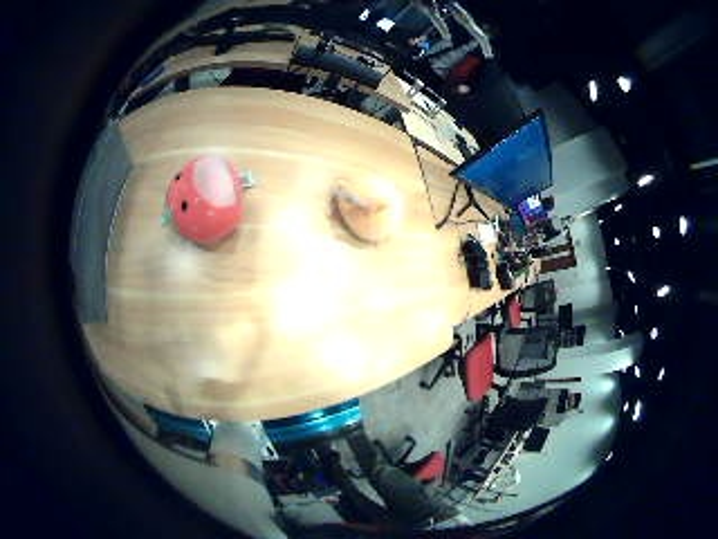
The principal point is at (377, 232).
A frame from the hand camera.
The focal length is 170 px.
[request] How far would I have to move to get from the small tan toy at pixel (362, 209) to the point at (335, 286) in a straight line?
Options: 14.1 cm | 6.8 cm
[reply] 14.1 cm
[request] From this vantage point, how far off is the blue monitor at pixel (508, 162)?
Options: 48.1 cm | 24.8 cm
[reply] 48.1 cm
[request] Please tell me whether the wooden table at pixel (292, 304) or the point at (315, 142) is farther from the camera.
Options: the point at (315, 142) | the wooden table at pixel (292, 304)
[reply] the point at (315, 142)
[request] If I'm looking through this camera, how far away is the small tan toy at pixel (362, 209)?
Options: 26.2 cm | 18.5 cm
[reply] 26.2 cm
